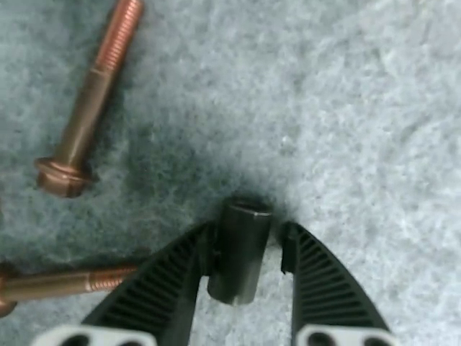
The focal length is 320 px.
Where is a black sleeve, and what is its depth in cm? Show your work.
Location: (239, 249)
Edges: (213, 246), (263, 256)
Size in pixels = √((263 − 213)² + (256 − 246)²) = 51 px
True size ≈ 1.7 cm
Distance from the camera = focal length × true size / size in pixels = 320 × 1.7 / 51 = 10.7 cm
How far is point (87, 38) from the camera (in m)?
0.115
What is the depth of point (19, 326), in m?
0.132
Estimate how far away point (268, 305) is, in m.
0.121
